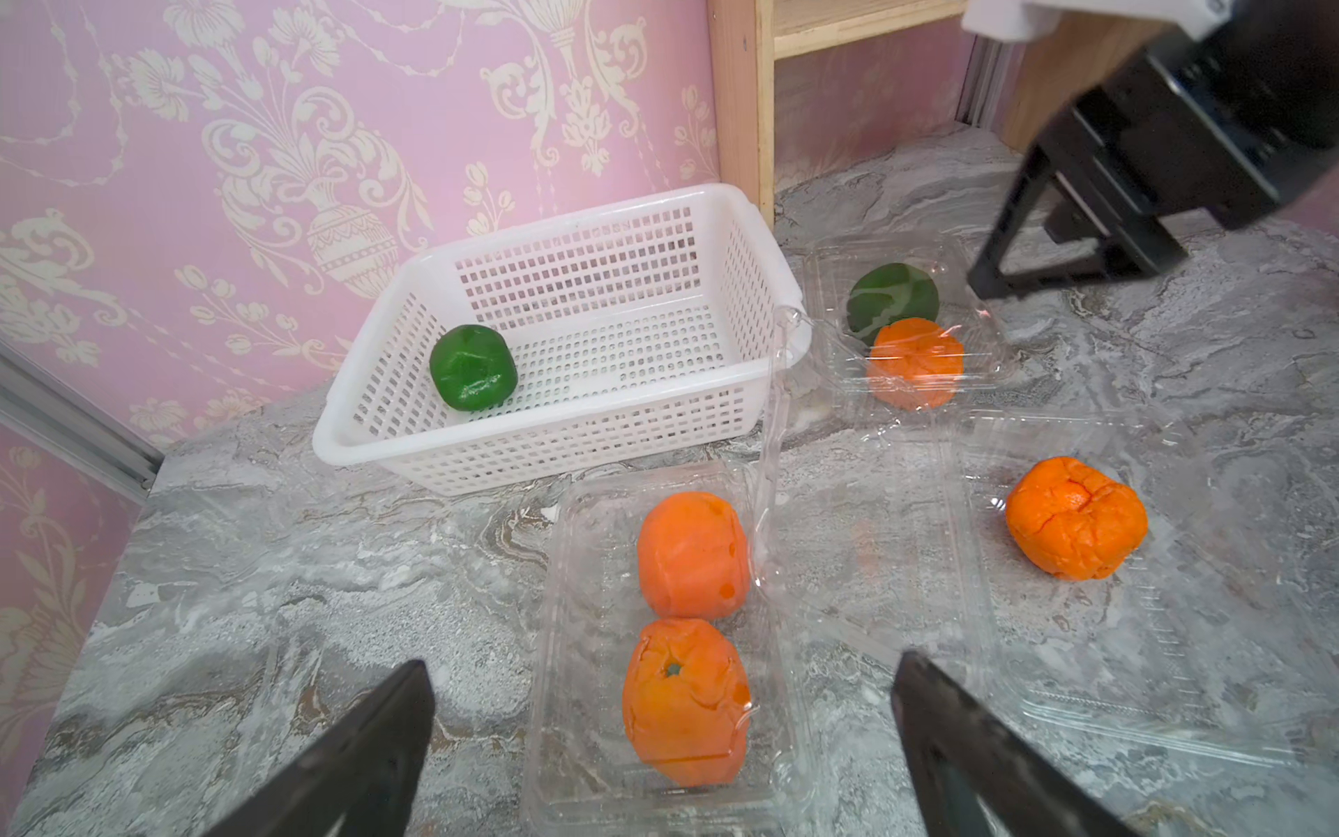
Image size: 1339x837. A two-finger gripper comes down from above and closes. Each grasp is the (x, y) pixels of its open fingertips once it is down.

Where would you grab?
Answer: [[612, 693], [770, 717]]

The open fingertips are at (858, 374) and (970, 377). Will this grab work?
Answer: Yes

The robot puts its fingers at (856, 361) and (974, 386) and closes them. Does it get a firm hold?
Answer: Yes

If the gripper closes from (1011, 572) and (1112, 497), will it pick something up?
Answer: Yes

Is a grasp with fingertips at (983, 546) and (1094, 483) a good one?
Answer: Yes

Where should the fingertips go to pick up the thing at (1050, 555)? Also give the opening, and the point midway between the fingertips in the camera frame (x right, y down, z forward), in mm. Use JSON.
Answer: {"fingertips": [[991, 487], [1140, 582]], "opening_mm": 80, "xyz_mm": [237, 67, 282]}

